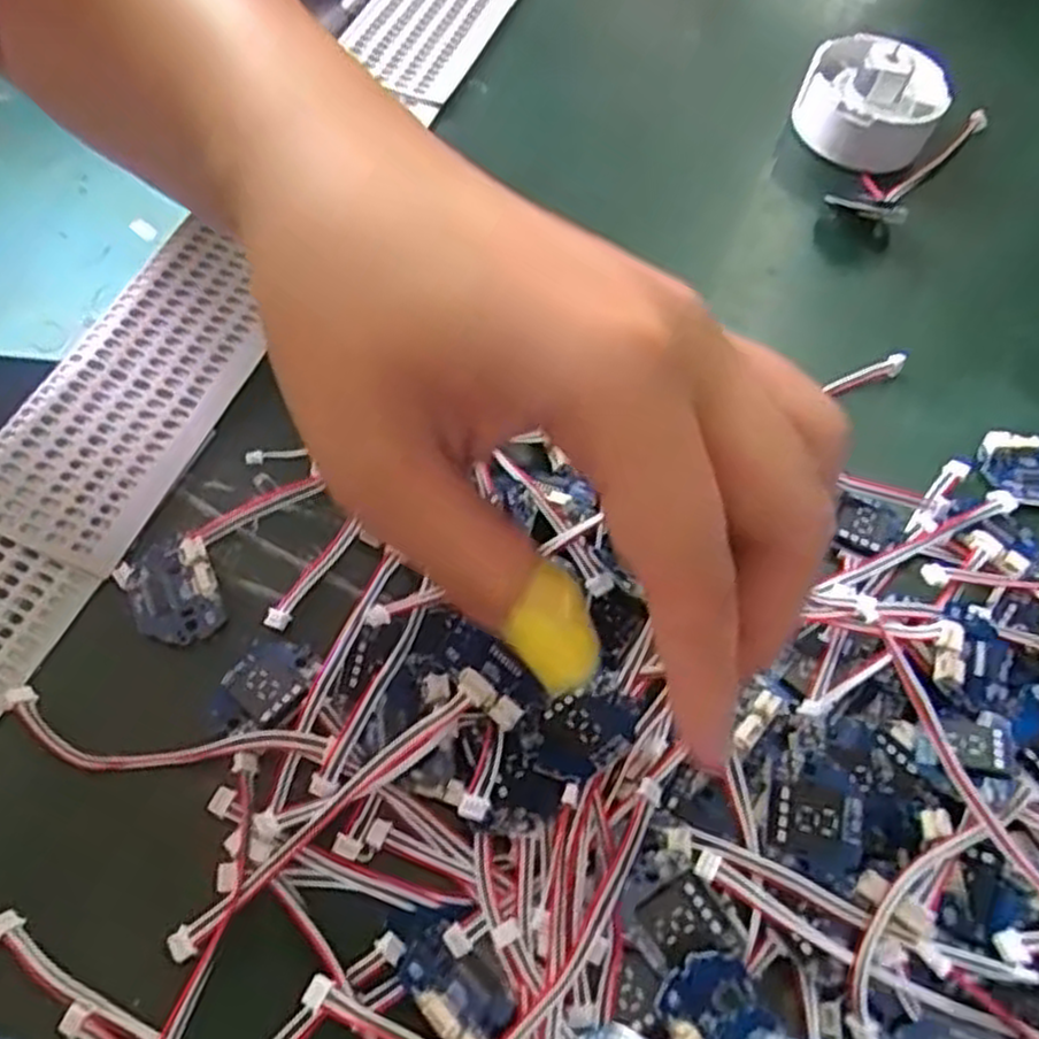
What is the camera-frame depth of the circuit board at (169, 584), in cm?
23.7
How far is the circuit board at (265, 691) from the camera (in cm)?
22.6
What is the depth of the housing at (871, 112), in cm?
35.0
